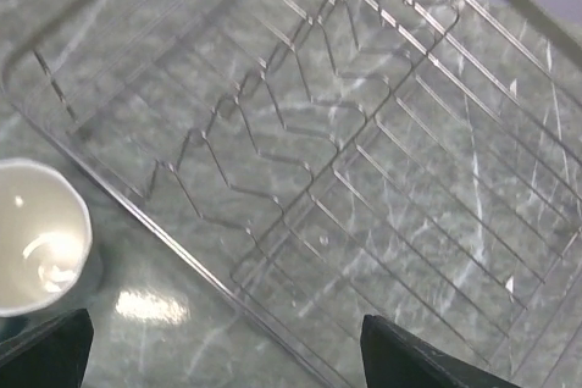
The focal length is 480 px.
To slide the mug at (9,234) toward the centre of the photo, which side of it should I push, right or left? left
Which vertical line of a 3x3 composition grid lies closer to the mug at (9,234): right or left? left
